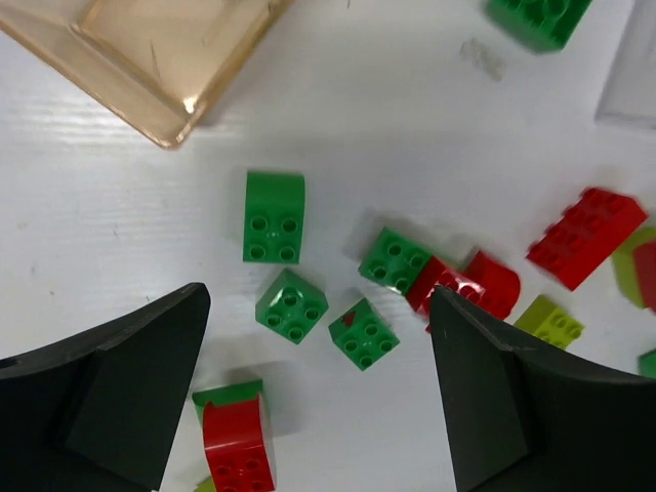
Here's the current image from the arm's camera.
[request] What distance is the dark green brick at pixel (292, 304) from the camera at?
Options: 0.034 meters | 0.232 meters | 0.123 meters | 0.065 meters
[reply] 0.232 meters
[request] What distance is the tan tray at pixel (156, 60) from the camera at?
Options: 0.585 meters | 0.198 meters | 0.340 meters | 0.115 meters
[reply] 0.198 meters
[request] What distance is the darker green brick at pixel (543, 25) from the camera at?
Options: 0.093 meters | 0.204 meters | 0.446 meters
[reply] 0.204 meters
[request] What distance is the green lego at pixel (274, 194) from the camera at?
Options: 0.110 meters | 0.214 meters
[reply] 0.214 meters
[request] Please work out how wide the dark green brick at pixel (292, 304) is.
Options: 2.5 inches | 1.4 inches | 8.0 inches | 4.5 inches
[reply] 1.4 inches
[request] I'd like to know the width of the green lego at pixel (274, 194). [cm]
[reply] 3.0 centimeters.
